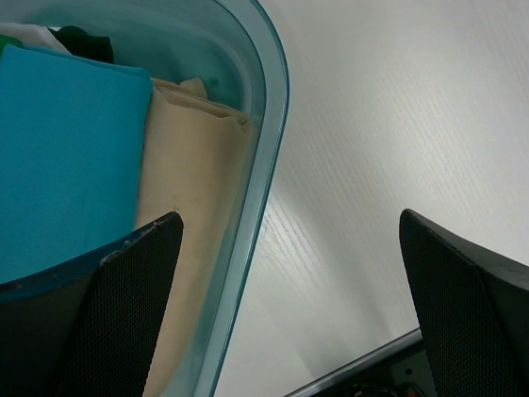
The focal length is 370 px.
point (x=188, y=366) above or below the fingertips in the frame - below
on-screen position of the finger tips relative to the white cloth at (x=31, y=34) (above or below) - below
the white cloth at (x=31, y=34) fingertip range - 216 mm
